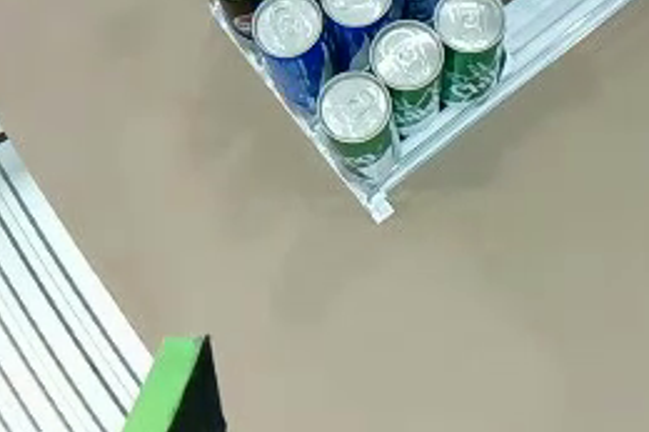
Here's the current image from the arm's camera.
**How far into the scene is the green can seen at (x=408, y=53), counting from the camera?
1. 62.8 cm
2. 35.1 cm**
1. 62.8 cm

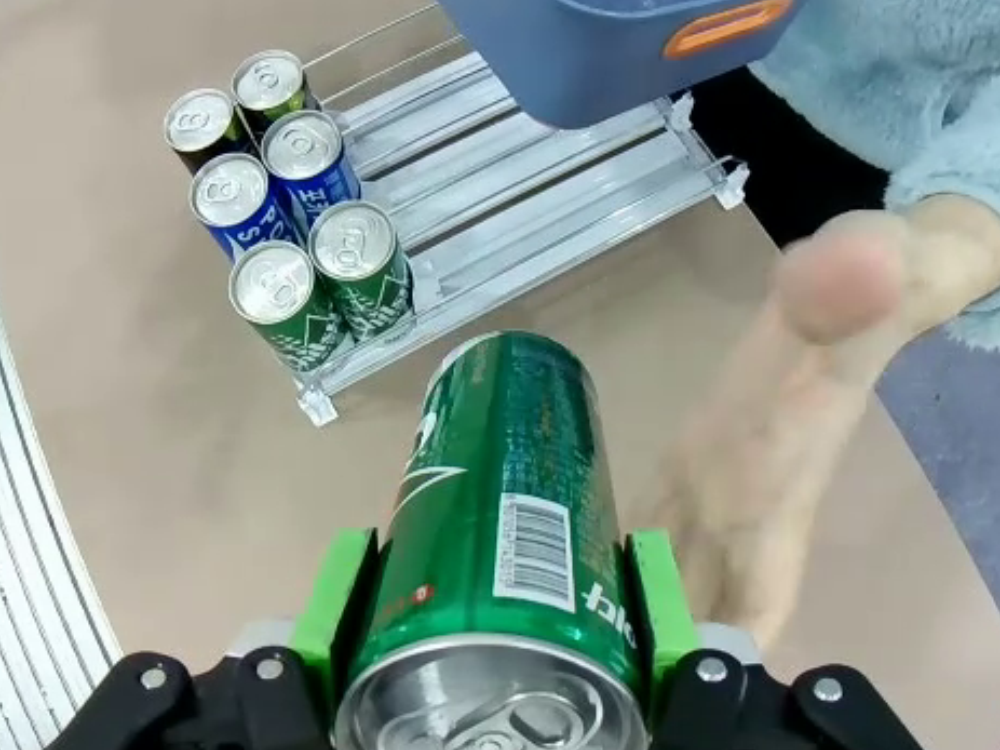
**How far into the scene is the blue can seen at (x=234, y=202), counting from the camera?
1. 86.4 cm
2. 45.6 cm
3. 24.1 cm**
2. 45.6 cm

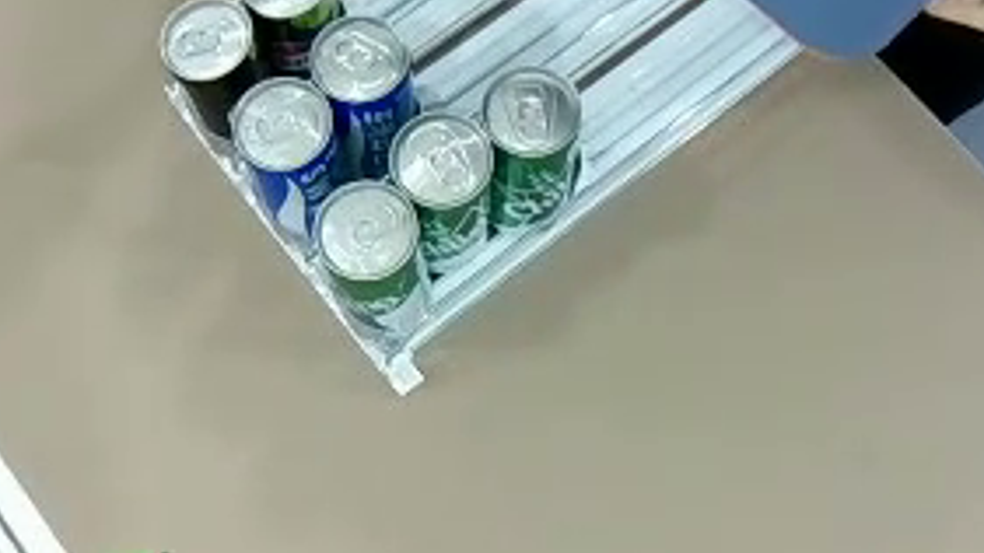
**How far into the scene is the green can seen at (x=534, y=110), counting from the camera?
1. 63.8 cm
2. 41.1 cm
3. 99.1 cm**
1. 63.8 cm

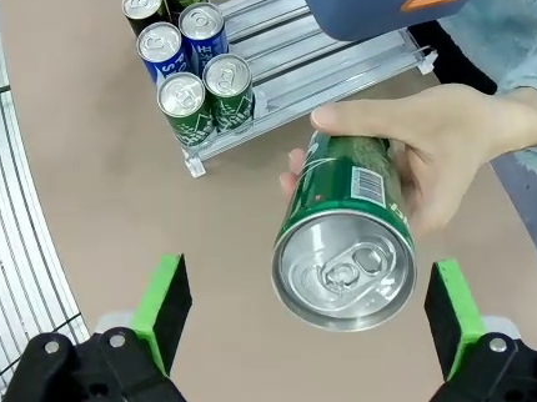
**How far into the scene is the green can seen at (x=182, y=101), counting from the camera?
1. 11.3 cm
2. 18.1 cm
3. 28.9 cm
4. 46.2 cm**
4. 46.2 cm

